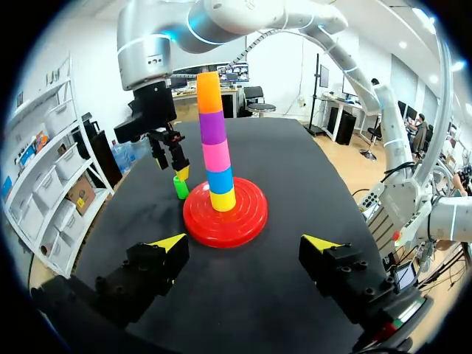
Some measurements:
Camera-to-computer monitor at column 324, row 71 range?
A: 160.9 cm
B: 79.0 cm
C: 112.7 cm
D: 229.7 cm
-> A
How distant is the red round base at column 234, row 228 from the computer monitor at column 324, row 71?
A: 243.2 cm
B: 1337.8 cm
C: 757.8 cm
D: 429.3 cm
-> A
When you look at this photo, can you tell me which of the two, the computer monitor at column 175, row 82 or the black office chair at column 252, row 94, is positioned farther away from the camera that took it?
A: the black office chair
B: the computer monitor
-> B
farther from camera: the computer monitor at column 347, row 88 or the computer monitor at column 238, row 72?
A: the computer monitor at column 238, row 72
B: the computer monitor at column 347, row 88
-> A
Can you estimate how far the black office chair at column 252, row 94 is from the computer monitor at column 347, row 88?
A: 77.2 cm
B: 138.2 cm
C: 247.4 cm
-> B
